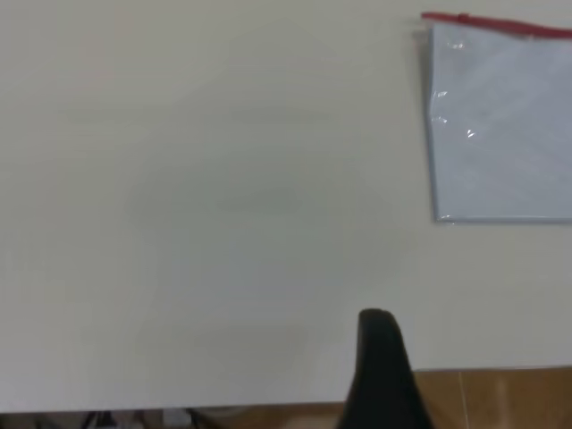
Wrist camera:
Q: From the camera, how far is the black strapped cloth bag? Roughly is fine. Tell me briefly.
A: I can't find the black strapped cloth bag in this picture.
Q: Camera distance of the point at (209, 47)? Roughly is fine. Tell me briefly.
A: The camera is 551 millimeters from the point at (209, 47).
